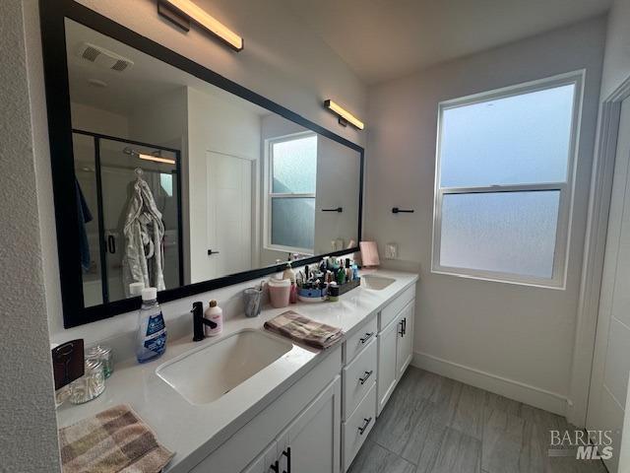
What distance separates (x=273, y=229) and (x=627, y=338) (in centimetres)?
194

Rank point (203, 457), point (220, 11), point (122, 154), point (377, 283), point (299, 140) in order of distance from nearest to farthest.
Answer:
1. point (203, 457)
2. point (122, 154)
3. point (220, 11)
4. point (299, 140)
5. point (377, 283)

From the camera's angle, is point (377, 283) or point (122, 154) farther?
point (377, 283)

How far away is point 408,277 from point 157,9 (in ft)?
6.99

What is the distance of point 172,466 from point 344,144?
209cm

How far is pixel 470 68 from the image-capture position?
194 centimetres

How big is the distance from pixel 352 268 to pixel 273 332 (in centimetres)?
94

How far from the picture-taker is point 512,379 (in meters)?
1.91

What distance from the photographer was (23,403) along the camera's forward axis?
0.33m

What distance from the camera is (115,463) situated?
520mm

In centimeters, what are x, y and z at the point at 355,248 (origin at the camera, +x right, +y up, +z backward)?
(38, -12, -241)

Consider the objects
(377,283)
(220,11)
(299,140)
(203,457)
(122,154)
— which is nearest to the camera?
(203,457)

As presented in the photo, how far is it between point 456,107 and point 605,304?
5.45 feet

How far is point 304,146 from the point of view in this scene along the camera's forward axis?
1.75m

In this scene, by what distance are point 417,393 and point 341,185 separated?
1.74 meters

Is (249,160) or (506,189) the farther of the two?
(506,189)

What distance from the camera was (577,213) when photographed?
1.64 m

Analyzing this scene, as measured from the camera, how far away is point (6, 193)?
317mm

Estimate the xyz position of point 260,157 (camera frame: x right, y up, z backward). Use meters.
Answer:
(-0.31, 0.45, -1.46)

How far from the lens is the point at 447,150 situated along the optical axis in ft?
7.01

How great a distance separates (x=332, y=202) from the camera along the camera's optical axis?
209cm

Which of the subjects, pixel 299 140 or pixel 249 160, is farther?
pixel 299 140

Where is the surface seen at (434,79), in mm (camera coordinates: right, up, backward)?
(971, 1274, -2076)
